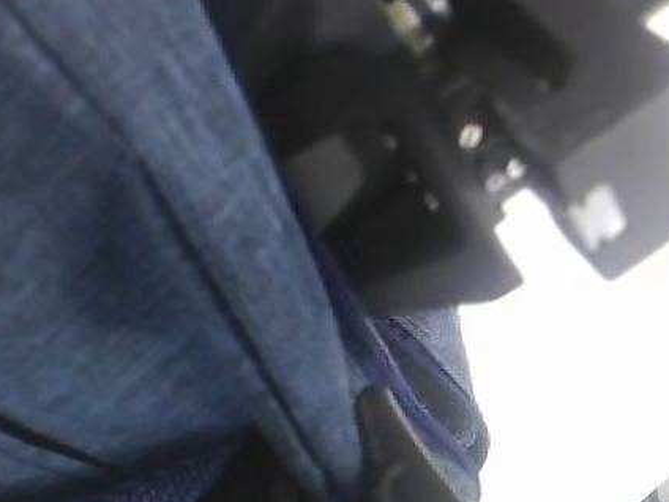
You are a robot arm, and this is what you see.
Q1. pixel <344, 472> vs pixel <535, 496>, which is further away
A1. Pixel <535, 496>, by depth.

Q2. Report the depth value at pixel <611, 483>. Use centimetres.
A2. Depth: 35.2 centimetres.

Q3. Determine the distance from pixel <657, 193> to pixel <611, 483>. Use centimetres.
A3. Looks like 26.8 centimetres.

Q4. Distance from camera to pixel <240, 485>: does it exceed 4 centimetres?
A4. yes

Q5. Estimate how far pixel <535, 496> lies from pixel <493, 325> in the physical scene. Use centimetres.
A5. Around 8.1 centimetres.

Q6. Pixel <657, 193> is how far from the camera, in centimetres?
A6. I'd say 11.9 centimetres.

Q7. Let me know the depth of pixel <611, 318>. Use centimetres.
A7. Somewhere near 33.6 centimetres.

